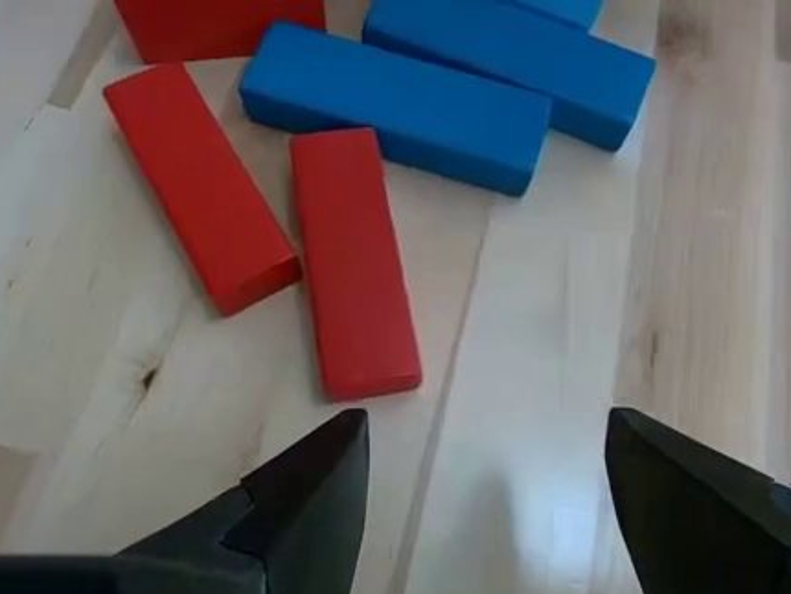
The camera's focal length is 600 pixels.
Carrying the red bar at pixel (223, 219) to the blue block at pixel (460, 125) means a horizontal move to the right in the frame.
The blue block at pixel (460, 125) is the target; the vertical direction the red bar at pixel (223, 219) needs to travel in the image is up.
